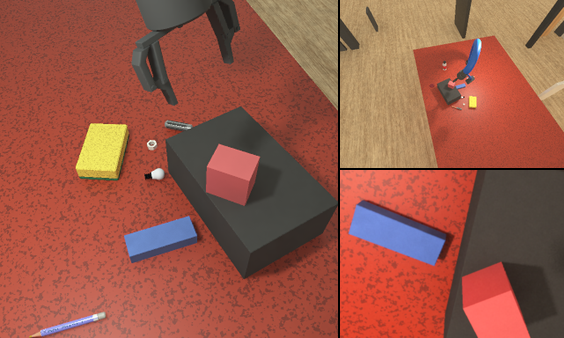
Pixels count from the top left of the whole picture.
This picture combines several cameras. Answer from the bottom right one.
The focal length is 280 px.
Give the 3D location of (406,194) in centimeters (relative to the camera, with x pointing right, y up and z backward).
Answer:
(-5.1, 6.7, -33.2)

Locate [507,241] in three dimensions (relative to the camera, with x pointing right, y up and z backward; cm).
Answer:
(5.2, 1.2, -26.3)

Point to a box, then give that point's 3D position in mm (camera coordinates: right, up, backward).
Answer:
(536, 251), at (81, 2, -266)

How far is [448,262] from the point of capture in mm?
364

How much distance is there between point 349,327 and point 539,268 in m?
0.278

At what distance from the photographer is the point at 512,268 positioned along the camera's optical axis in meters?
0.273

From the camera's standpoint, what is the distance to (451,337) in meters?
0.307

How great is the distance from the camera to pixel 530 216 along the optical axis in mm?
253

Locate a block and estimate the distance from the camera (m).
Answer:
(493,309), 0.227 m

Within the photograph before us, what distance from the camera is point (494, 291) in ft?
0.753

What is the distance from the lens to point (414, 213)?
1.118 ft

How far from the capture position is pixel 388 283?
0.377 meters

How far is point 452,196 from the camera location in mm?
332
